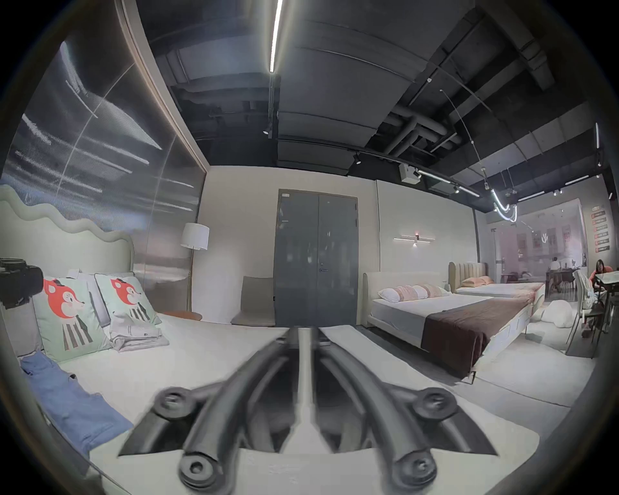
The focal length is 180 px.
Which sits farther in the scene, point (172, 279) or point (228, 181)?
point (228, 181)

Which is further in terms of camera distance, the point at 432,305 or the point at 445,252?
the point at 445,252

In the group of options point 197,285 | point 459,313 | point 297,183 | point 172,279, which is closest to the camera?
point 459,313

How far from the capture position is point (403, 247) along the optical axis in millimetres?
3308

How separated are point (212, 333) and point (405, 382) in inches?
43.15

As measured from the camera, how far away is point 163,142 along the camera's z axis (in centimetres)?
142.8

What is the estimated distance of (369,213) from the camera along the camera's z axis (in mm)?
3285

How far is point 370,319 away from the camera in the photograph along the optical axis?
273.5cm

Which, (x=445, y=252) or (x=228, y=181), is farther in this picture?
(x=445, y=252)

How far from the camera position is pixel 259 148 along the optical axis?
3072 mm

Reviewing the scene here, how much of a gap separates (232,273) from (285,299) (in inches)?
37.50

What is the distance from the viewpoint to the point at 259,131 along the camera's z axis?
3098 millimetres

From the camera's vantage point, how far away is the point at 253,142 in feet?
10.057

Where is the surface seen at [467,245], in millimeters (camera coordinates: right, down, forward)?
(4233, -77, 3718)

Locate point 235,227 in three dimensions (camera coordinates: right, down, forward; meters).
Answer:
(-1.203, -0.342, 2.828)

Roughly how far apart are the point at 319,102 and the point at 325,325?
10.511 feet

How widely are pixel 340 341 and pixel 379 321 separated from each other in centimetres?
172.3

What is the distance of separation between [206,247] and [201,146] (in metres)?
2.343

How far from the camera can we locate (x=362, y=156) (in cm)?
344.0

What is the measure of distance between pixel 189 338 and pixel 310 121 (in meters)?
2.522

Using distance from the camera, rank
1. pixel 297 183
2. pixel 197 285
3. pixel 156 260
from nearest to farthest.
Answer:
1. pixel 156 260
2. pixel 197 285
3. pixel 297 183

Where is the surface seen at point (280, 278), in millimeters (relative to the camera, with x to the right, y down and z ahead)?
(-455, 482, 2867)

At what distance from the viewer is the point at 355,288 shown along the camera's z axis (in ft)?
10.062
